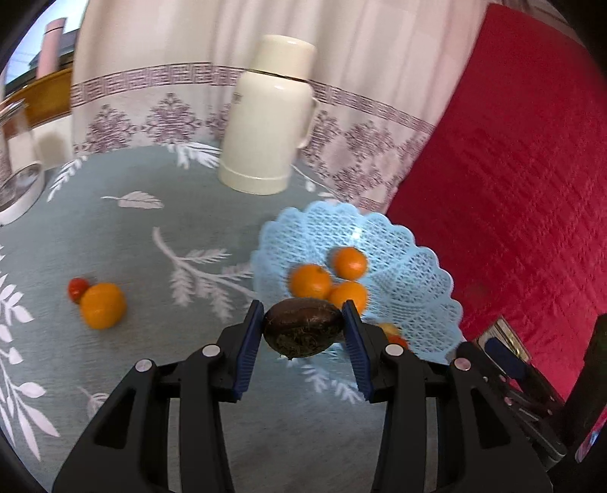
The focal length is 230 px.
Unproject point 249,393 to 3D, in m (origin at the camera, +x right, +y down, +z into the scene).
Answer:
(-0.039, 0.110, 0.150)

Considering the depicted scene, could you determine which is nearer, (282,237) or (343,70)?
(282,237)

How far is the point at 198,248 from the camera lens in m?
0.238

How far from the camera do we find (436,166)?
88.0 centimetres

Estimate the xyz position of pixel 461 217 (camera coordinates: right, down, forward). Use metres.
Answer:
(0.670, -0.131, 0.805)

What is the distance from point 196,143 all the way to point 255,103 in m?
0.215

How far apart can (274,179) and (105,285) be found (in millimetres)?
277

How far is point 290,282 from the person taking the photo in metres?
0.216

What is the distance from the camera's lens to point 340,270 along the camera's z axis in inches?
9.83

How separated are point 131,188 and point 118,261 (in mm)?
145

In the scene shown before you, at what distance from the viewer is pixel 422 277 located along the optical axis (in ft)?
0.827

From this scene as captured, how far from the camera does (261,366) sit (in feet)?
0.556

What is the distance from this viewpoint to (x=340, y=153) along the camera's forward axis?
2.396 ft

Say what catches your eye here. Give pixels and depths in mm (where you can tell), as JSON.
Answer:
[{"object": "teal leaf-print tablecloth", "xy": [133, 235], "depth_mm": 219}, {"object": "orange", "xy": [103, 305]}, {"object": "dark brown fruit", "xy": [304, 333], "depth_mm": 102}, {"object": "blue basket", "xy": [417, 273], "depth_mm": 258}, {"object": "small red fruit", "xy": [77, 289]}]

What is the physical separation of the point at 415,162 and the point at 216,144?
3.017 ft

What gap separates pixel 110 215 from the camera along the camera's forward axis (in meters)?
0.227

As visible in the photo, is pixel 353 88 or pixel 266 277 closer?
pixel 266 277

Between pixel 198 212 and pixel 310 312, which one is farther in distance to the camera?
pixel 198 212
